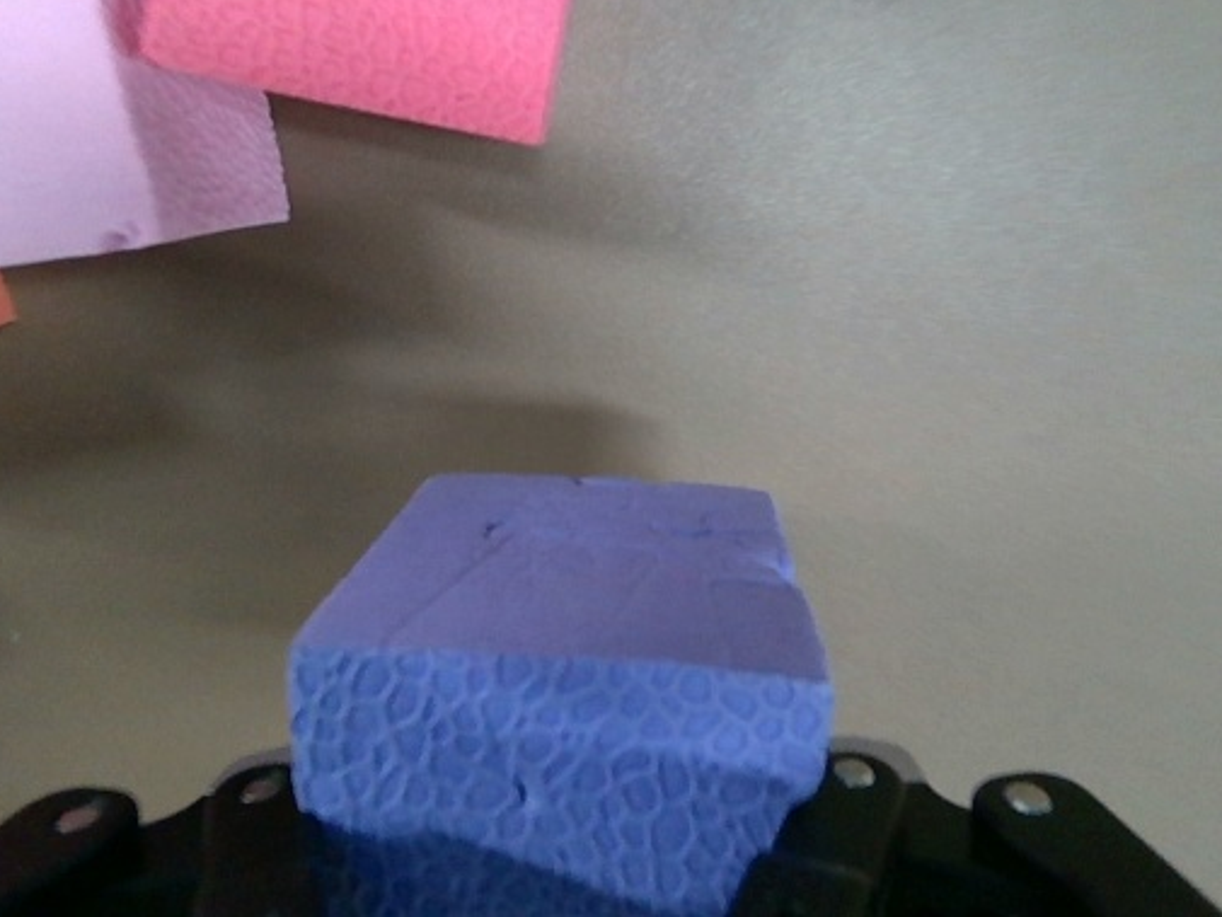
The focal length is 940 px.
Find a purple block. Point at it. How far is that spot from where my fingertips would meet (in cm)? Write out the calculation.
Where the fingertips would meet: at (585, 681), depth: about 16.4 cm
Purple block: at (562, 681), depth: about 10.4 cm
Forward = object depth - fingertip depth = 10.4 - 16.4 = -6.0 cm
Right of the fingertips: about 0.1 cm
Down from the fingertips: about -2.2 cm
Distance = sqrt(forward^2 + right^2 + down^2) = sqrt((-6.0)^2 + 0.1^2 + (-2.2)^2) = 6.4 cm
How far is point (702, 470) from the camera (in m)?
0.211
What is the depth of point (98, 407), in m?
0.201
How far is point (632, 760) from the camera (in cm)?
10.5
